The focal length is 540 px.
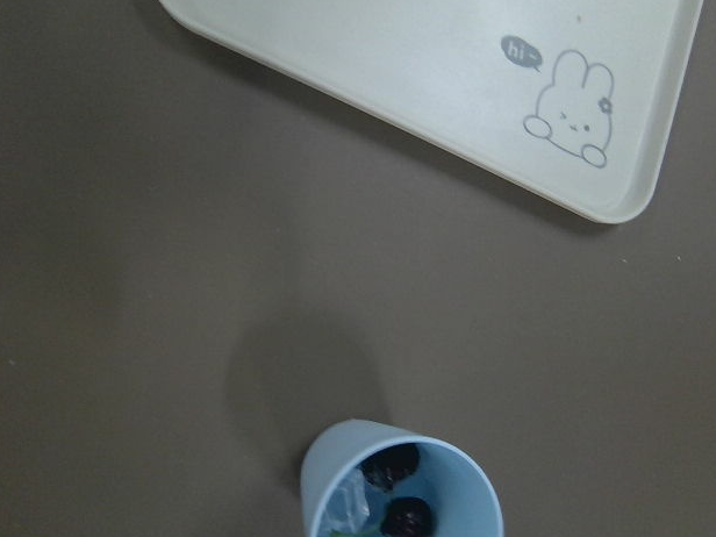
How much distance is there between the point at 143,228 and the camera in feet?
0.851

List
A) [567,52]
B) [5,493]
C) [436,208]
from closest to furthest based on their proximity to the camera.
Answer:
[5,493], [436,208], [567,52]

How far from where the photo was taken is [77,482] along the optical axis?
0.798 feet

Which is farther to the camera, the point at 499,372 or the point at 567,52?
the point at 567,52

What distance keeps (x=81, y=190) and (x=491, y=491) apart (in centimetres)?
22.3

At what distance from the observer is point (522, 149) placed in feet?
1.038

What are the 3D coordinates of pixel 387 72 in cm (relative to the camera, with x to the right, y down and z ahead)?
(1.6, -10.7, 29.7)

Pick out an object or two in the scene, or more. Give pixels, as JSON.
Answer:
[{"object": "clear ice cube", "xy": [353, 501]}]

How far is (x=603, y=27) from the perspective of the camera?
339 mm

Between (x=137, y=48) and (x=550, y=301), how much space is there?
0.259 metres

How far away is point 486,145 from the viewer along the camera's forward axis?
0.310 m

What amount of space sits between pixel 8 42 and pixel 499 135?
9.95 inches

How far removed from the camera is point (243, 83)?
277 millimetres

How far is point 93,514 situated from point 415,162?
23.6 cm

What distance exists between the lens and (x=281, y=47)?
0.927ft

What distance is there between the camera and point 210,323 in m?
0.264

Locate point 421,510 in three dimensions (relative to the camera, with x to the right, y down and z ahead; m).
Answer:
(0.030, 0.114, 0.253)
